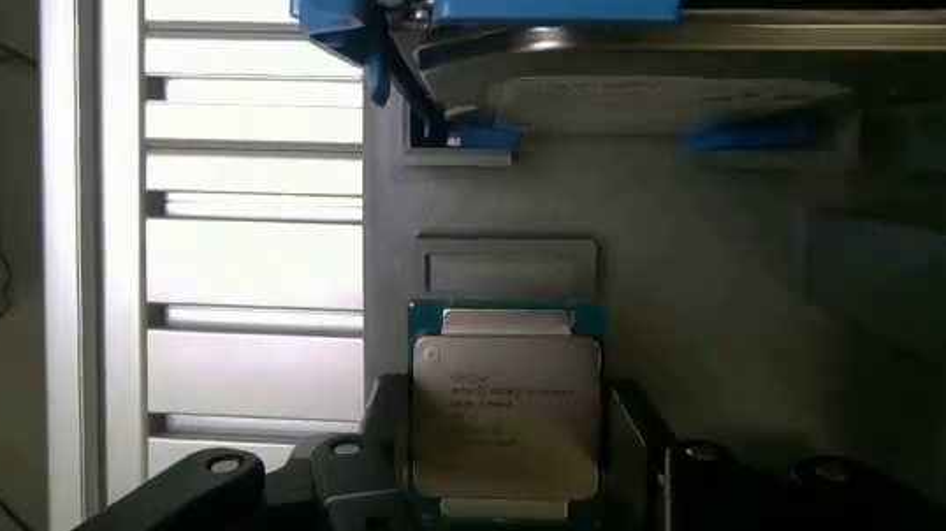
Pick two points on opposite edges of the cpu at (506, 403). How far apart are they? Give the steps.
Actual size ≈ 4.6 cm
Opposite edges: (502, 526), (510, 308)
Size in pixels = √((510 - 502)² + (526 - 308)²) = 218 px
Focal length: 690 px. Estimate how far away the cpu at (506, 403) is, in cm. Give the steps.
Depth = focal length · actual size / size in pixels = 690 · 4.6 / 218 = 14.6 cm
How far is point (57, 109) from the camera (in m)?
0.24
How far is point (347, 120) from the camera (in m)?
0.23
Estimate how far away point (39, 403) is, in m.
1.12
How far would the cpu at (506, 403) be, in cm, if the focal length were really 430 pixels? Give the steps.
Depth = focal length · actual size / size in pixels = 430 · 4.6 / 218 = 9.1 cm
